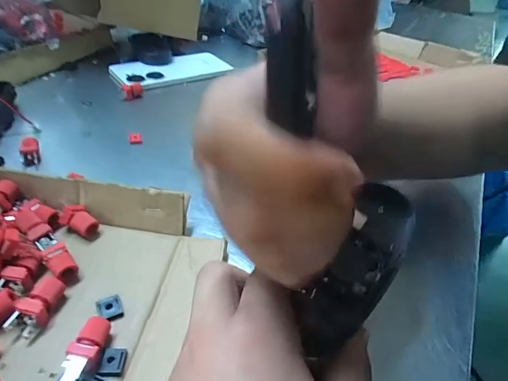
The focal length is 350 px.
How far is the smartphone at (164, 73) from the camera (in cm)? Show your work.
Opposite edges: (113, 79), (229, 64)
Physical size parallel to the image plane ≈ 16.5 cm
Size in the image = √((229 - 113)² + (79 - 64)²) = 117 px
Distance = focal length × physical size / size in the image = 350 × 16.5 / 117 = 49.4 cm
